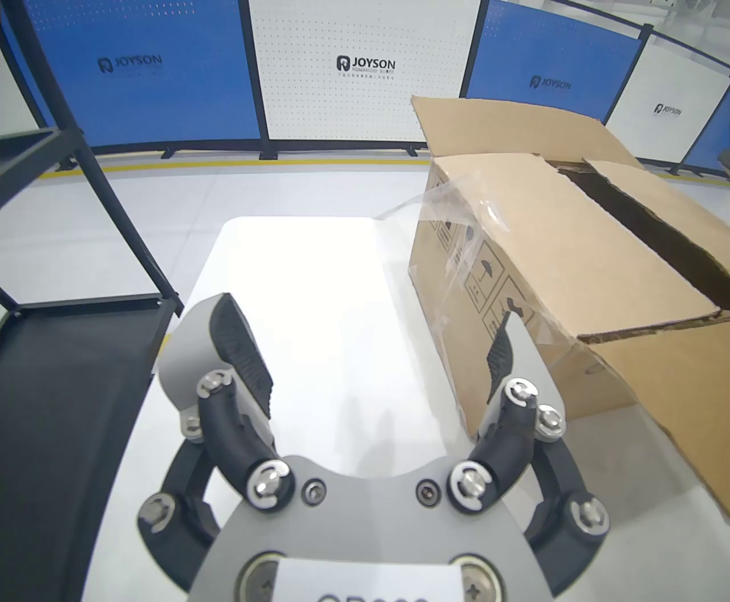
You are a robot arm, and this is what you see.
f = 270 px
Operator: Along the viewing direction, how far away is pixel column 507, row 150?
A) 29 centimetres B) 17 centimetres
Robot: A
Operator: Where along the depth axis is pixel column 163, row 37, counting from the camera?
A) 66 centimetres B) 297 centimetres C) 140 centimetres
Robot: C
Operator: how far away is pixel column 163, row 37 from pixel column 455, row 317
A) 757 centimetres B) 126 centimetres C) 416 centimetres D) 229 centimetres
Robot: D
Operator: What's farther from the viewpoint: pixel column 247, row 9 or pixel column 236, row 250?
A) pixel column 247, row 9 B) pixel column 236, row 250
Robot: A
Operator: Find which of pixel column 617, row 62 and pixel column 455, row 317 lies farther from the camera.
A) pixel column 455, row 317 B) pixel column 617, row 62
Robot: B
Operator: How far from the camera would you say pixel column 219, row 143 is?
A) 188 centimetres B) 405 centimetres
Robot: A
